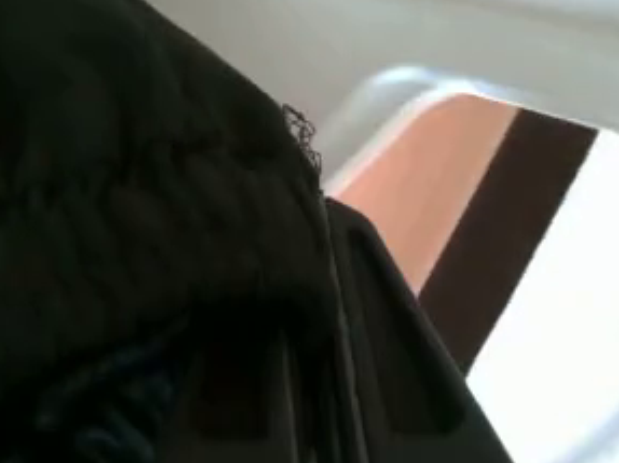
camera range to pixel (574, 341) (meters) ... 0.640
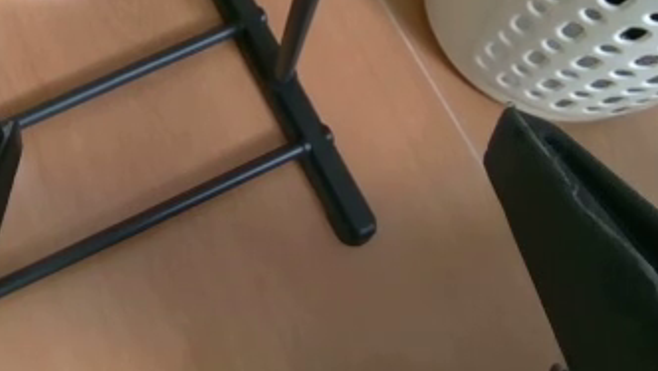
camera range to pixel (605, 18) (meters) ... 0.566
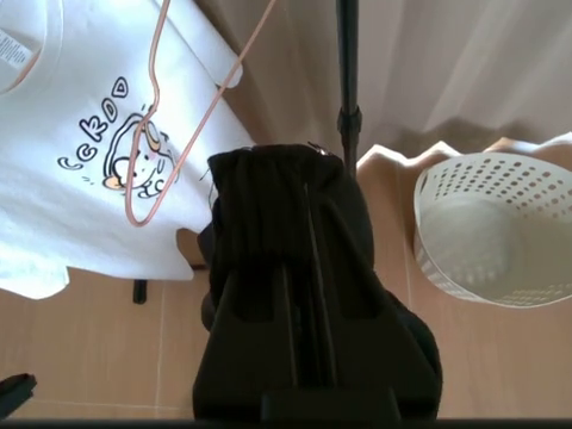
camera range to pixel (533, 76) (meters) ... 0.872
